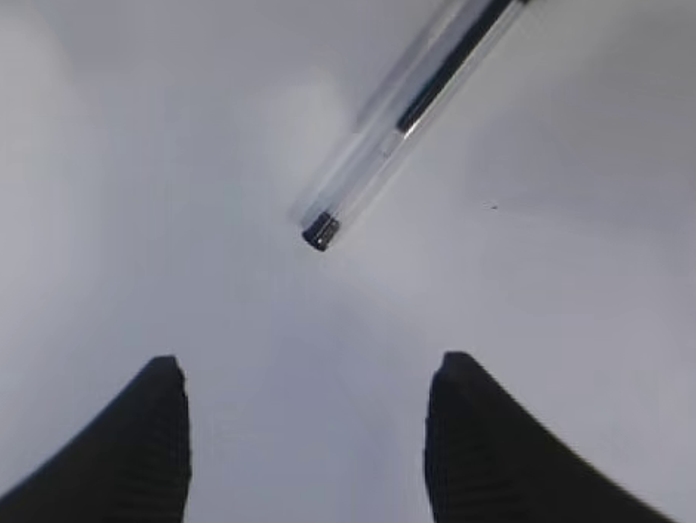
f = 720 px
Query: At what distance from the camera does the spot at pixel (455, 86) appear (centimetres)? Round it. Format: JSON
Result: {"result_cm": 19}
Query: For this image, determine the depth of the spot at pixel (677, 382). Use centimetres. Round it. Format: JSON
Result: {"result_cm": 22}
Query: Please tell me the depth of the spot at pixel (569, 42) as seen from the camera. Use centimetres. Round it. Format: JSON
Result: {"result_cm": 19}
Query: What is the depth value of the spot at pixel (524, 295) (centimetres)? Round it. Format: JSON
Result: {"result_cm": 21}
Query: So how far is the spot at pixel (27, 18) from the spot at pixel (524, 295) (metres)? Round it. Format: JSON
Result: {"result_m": 0.15}
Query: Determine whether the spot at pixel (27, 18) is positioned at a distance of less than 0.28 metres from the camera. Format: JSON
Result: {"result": true}
